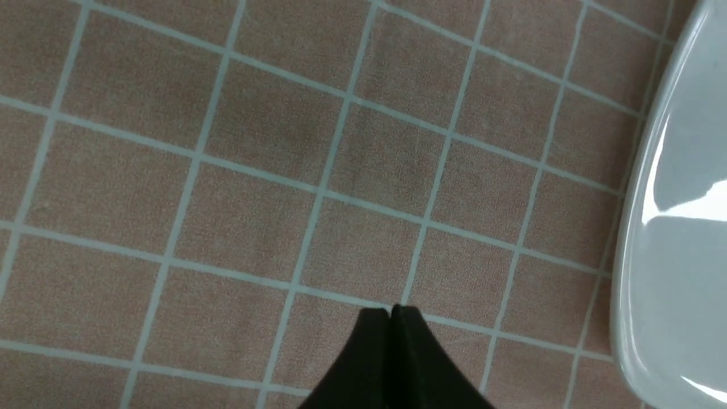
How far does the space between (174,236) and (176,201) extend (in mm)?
13

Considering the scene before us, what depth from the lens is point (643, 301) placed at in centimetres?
24.8

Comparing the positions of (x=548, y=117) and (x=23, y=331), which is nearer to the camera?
(x=23, y=331)

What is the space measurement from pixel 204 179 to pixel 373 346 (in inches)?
4.67

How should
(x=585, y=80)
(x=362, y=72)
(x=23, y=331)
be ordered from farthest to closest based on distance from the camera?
(x=585, y=80)
(x=362, y=72)
(x=23, y=331)

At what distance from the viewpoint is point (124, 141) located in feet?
0.59

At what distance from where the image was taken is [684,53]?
230 mm

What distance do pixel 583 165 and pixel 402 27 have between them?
10.7 cm

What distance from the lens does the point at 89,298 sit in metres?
0.18

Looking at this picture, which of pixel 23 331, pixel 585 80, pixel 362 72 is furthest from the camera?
pixel 585 80

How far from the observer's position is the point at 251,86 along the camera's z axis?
0.19m

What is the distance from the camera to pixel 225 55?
189mm

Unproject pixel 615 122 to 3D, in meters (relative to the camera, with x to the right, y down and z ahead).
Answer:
(0.120, -0.042, 0.247)

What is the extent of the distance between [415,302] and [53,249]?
0.450ft

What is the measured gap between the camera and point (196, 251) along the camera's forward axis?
0.19 meters

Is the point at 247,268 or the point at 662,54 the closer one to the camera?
the point at 247,268

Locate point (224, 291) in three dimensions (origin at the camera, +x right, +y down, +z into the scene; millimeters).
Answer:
(-53, 31, 194)

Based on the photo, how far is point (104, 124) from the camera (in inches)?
7.00

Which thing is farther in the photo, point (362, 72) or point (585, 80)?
point (585, 80)

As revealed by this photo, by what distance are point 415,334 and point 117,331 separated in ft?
0.43

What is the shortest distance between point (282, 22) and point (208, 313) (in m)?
0.11

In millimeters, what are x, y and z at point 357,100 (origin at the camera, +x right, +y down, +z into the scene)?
(-4, -44, 206)

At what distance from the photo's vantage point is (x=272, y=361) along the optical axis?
20.1 centimetres
